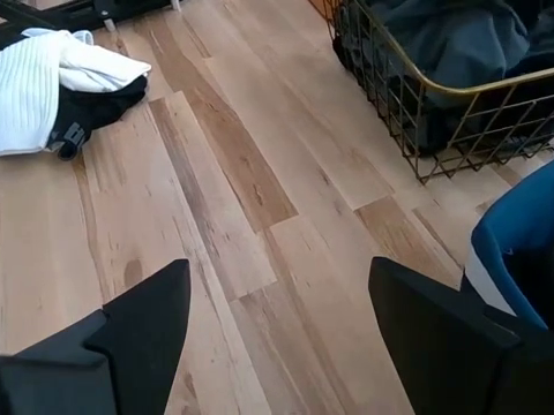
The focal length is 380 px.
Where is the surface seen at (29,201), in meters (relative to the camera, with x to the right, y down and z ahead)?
(-0.260, -0.007, 0.374)

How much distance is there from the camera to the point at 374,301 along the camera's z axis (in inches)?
4.14

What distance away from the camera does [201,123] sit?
1.387ft

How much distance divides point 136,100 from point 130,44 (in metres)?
0.14

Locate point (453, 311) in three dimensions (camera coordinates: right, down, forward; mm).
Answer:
(33, 20, 73)

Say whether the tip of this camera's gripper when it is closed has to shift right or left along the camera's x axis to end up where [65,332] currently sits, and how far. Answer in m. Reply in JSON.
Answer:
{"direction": "left", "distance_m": 0.040}

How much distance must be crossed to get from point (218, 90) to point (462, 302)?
424 mm

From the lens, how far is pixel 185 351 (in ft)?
0.91

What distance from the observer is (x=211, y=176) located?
0.38 metres

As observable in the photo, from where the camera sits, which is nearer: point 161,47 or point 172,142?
point 172,142

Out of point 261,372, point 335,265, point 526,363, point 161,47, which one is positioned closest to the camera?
point 526,363

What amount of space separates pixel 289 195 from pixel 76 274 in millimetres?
206

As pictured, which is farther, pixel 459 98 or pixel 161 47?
pixel 161 47

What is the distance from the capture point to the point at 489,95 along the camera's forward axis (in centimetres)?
26.2

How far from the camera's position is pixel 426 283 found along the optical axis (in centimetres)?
8.9

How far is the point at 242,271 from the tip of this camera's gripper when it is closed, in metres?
0.21

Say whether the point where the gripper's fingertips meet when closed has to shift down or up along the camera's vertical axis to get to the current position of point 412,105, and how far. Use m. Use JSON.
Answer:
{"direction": "up", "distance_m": 0.106}

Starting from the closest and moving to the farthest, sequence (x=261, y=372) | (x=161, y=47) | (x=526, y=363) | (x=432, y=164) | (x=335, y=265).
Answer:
(x=526, y=363) < (x=261, y=372) < (x=335, y=265) < (x=432, y=164) < (x=161, y=47)

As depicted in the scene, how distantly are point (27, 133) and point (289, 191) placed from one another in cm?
29.3

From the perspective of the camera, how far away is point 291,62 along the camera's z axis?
1.558 feet

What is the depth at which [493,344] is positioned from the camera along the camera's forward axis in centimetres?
6.3

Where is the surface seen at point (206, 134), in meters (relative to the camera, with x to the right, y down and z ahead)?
(-0.079, -0.081, 0.412)

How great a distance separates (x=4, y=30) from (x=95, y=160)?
0.36m

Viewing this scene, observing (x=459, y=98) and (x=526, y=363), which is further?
(x=459, y=98)

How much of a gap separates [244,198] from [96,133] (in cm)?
21.0

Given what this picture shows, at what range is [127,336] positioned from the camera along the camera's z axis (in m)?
0.06

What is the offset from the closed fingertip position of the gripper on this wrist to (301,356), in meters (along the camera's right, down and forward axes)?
(0.015, 0.090, 0.164)
